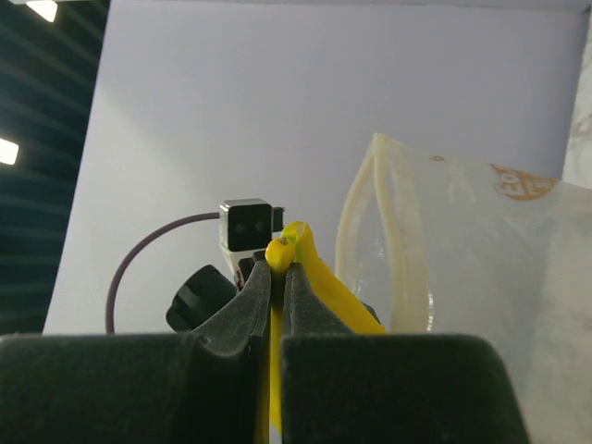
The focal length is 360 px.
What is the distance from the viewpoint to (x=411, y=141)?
25.13 inches

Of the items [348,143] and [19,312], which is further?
[19,312]

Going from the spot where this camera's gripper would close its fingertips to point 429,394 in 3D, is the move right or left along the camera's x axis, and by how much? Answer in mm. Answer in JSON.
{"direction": "right", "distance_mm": 17}

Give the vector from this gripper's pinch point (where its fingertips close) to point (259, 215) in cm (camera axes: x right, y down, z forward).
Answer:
(-2.9, -2.8, 17.6)

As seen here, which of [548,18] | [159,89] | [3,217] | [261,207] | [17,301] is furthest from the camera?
[17,301]

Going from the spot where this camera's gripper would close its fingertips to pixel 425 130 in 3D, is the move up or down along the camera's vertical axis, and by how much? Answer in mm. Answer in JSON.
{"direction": "up", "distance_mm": 183}

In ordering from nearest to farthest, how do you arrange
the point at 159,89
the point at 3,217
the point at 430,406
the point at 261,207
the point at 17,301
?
the point at 430,406 → the point at 261,207 → the point at 159,89 → the point at 3,217 → the point at 17,301

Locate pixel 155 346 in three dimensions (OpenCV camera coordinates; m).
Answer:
(-0.013, 0.011, 0.034)

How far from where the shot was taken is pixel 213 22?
750mm

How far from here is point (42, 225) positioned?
2.149 meters

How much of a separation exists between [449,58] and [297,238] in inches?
24.84

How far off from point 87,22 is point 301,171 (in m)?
2.347

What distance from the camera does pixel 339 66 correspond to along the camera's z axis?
26.77 inches

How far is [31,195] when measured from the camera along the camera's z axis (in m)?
2.060

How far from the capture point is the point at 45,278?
222.0 cm

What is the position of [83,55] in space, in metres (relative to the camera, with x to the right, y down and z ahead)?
(-1.349, -1.061, 2.253)

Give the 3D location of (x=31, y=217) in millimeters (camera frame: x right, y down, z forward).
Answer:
(-1544, -36, 2079)

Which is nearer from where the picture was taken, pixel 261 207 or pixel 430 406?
pixel 430 406

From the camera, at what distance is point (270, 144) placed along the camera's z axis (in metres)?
0.698

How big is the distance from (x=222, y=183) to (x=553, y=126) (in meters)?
0.586

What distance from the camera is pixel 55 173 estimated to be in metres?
2.183

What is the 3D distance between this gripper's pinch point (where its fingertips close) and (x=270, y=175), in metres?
0.557

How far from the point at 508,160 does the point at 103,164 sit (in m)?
0.796

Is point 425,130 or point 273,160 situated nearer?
point 425,130

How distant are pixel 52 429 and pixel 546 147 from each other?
0.714m

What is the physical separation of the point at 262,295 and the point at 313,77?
658 millimetres

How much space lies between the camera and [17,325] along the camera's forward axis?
2085 millimetres
